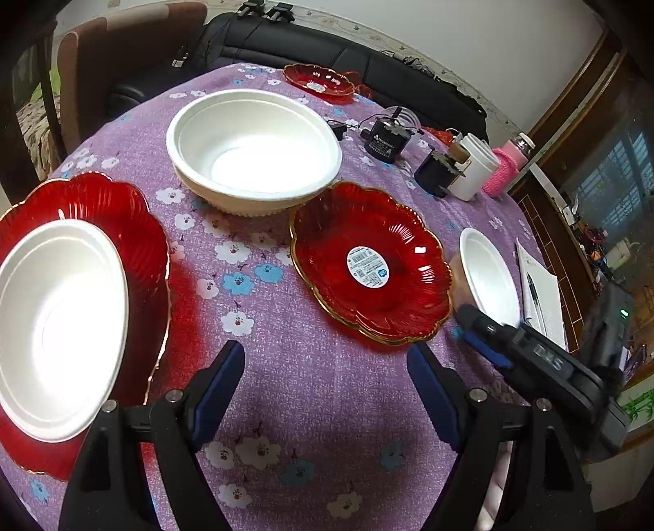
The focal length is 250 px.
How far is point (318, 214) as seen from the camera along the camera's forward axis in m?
0.212

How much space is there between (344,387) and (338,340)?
0.118 feet

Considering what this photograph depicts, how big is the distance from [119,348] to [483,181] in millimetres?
517

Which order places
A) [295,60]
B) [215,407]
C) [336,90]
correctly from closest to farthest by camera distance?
[215,407] < [336,90] < [295,60]

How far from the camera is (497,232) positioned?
41.5 centimetres

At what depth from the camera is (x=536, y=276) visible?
0.378 m

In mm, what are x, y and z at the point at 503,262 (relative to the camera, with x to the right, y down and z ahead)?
(231, -18, 269)

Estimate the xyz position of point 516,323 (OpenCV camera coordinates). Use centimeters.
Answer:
(22.9, 5.8, 23.5)

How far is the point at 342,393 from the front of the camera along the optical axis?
163 millimetres

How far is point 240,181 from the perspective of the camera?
0.213 m

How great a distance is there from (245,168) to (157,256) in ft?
0.456

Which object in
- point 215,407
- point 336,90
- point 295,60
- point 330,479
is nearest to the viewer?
point 215,407

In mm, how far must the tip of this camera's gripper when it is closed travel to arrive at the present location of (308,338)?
48

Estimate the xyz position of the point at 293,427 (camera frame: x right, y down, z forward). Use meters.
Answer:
(-0.021, 0.098, 0.140)

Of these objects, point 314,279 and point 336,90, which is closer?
point 314,279

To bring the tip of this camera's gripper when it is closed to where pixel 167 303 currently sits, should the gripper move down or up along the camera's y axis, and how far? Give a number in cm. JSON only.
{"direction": "up", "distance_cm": 2.1}

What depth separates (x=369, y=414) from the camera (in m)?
0.162

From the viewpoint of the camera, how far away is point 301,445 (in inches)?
5.31

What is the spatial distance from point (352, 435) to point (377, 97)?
57.17 inches

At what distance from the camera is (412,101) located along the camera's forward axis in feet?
3.591

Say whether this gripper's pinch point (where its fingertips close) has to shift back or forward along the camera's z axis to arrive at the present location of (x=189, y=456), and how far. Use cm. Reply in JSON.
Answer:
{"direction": "back", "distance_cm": 8.4}

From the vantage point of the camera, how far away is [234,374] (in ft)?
0.324

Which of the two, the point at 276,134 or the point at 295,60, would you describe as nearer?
the point at 276,134

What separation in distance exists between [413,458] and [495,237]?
0.411m

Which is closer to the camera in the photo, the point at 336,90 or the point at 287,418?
the point at 287,418

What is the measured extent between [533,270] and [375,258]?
1.346 feet

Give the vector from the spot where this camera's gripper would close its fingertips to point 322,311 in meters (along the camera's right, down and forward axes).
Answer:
(-0.003, -0.008, 0.061)
